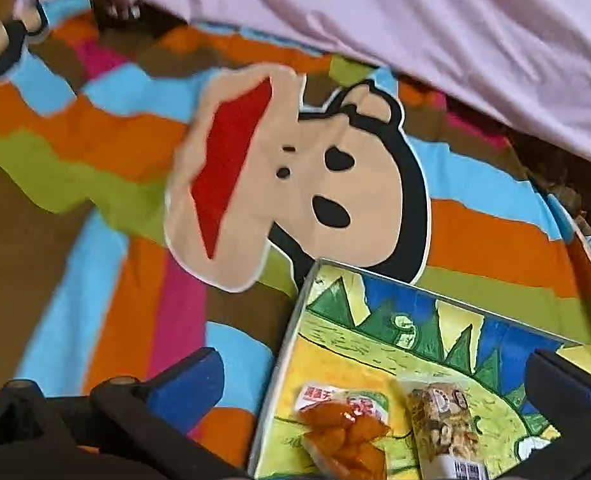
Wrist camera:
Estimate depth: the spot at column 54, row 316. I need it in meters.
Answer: around 0.265 meters
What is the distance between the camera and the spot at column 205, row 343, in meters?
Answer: around 0.317 meters
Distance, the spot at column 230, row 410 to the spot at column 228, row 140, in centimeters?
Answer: around 26.3 centimeters
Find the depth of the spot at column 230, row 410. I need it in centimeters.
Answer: around 28.9 centimeters
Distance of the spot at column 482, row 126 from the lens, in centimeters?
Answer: around 64.4 centimeters
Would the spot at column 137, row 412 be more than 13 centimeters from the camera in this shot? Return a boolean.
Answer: false
